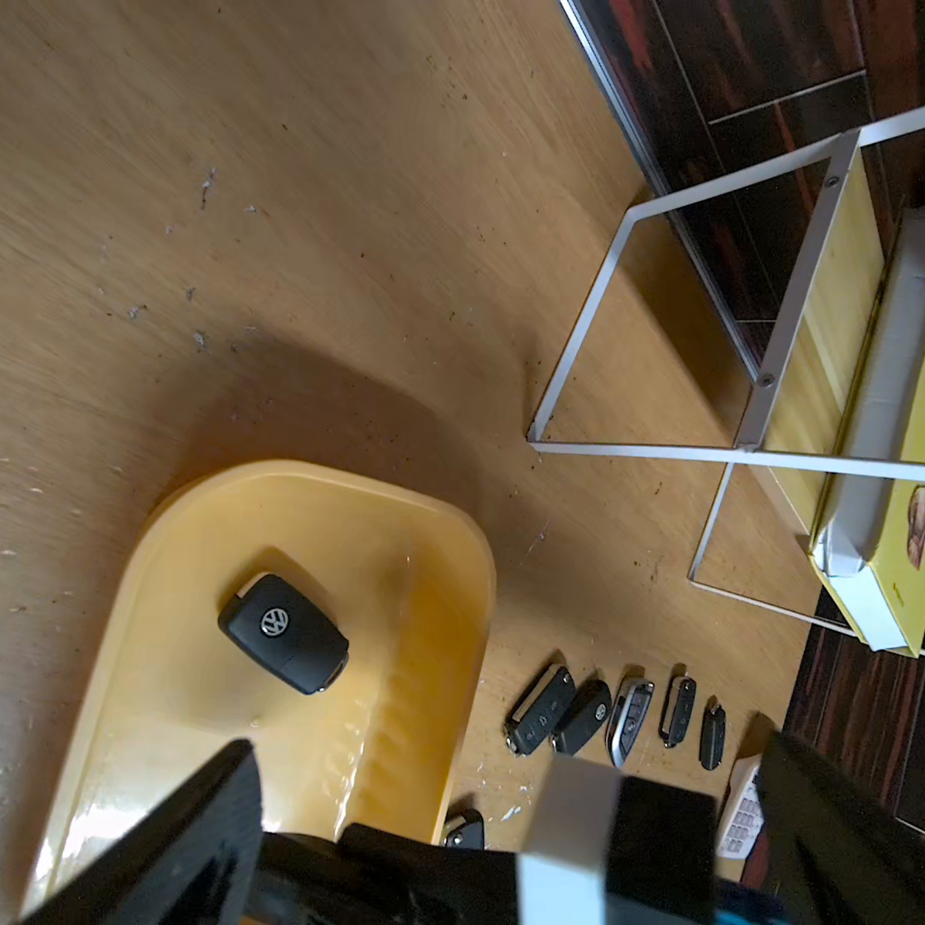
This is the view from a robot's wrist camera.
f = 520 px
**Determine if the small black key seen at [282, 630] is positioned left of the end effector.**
Yes

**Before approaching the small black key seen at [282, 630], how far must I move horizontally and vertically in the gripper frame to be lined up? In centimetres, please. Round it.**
left 11 and down 9

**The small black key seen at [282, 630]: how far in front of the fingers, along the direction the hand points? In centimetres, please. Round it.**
13

